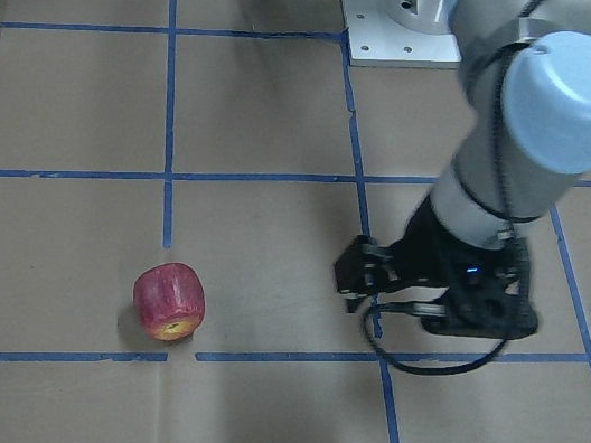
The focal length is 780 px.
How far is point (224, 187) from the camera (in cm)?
96.5
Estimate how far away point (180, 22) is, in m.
1.10
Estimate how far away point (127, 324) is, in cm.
86.4
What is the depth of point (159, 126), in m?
1.00
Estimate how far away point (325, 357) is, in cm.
86.3
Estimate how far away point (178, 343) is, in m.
0.86
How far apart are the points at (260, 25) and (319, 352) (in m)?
0.49
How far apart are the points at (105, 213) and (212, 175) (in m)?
0.14
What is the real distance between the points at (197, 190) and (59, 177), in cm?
17.0
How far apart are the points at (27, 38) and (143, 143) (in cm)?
24.1
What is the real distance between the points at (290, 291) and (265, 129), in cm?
23.8
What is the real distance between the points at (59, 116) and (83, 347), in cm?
32.3
